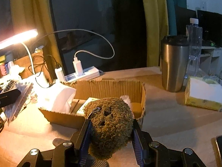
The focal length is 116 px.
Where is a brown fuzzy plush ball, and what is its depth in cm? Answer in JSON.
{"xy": [110, 124], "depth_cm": 10.4}
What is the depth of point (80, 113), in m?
0.28
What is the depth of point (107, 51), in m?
0.87
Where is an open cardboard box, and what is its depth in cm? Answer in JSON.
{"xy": [108, 88], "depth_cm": 31.8}
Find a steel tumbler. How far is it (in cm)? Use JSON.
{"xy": [174, 62], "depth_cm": 27.6}
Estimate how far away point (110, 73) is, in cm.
50.2
